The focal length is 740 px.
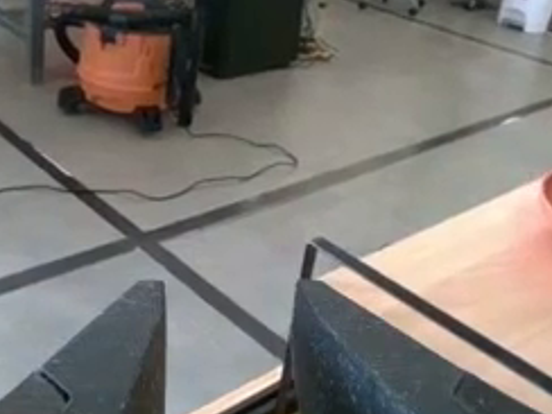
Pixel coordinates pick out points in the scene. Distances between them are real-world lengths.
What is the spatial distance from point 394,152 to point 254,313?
151.6 centimetres

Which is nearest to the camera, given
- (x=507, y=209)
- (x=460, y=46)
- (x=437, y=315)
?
(x=437, y=315)

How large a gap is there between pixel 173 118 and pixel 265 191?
29.86 inches

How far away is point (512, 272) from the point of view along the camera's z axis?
544 mm

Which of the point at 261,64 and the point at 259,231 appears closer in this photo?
the point at 259,231

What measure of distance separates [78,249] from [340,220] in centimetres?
99.1

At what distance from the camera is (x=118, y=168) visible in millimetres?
2891

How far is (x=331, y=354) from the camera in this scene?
0.088m

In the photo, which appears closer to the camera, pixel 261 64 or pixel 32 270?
pixel 32 270

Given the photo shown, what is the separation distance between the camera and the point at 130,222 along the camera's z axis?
2.524 m

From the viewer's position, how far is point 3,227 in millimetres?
2350

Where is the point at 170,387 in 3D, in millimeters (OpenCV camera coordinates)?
(-268, 453, 1829)

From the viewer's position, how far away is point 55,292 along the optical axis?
208.8cm

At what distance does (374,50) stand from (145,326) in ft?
16.429

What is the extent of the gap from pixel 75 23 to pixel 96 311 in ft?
5.637

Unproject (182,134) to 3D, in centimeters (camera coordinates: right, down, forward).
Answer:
(-43.0, -32.6, 327.1)

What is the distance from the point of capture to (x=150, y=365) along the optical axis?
7.9cm

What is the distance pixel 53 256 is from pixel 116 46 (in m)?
1.255

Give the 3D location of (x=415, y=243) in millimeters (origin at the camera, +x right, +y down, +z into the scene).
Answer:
(99, 26, 559)

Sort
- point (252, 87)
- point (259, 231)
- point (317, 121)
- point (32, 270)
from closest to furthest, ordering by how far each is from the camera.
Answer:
point (32, 270) → point (259, 231) → point (317, 121) → point (252, 87)

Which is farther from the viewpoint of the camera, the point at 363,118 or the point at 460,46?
the point at 460,46

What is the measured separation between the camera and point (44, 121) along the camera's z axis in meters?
3.175

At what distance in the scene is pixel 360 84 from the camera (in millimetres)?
4277
